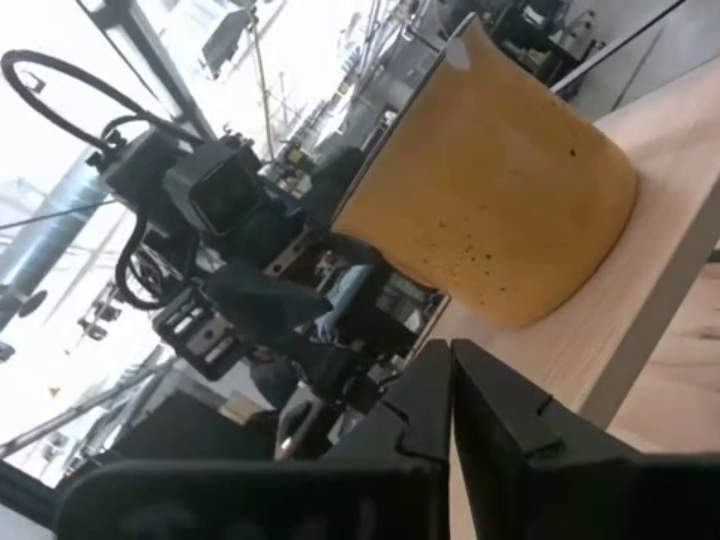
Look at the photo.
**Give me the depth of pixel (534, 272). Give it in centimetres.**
20.0 centimetres

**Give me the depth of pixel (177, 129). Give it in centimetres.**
37.5 centimetres

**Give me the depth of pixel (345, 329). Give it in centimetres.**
118.6 centimetres

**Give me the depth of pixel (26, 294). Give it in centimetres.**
364.9 centimetres

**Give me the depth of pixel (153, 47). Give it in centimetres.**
283.6 centimetres

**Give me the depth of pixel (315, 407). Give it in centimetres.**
114.0 centimetres

